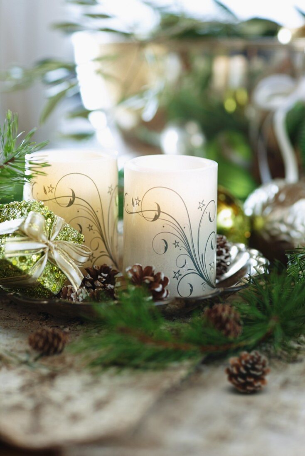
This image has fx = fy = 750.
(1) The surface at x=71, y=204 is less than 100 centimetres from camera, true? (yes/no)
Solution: Yes
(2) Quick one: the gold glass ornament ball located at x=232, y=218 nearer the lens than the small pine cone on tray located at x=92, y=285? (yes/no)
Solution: No
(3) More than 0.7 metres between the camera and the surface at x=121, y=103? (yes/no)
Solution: Yes
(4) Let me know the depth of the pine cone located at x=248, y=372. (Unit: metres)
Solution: 0.487 metres
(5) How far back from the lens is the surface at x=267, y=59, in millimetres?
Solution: 890 millimetres
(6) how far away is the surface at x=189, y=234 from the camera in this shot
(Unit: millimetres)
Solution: 563 millimetres
